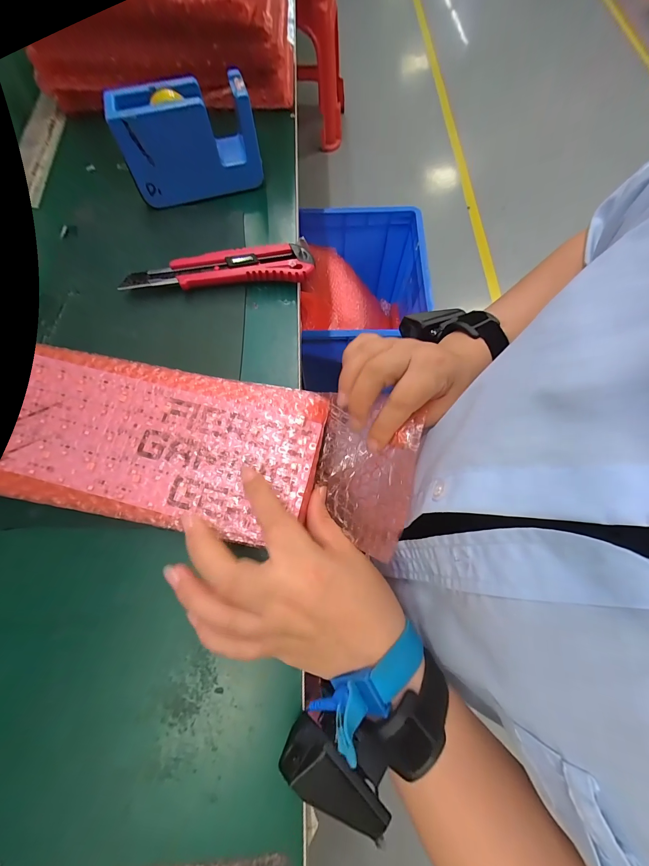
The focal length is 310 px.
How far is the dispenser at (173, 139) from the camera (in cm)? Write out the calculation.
Edges: (119, 150), (255, 126)
Real size across the view ≈ 13.9 cm
Size in pixels = sqrt((255 - 119)^2 + (150 - 126)^2) = 138 px
Distance from the camera = focal length * real size / size in pixels = 310 * 13.9 / 138 = 31.2 cm
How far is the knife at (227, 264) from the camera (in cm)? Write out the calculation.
Edges: (119, 286), (314, 258)
Real size across the view ≈ 18.9 cm
Size in pixels = sqrt((314 - 119)^2 + (286 - 258)^2) = 197 px
Distance from the camera = focal length * real size / size in pixels = 310 * 18.9 / 197 = 29.7 cm
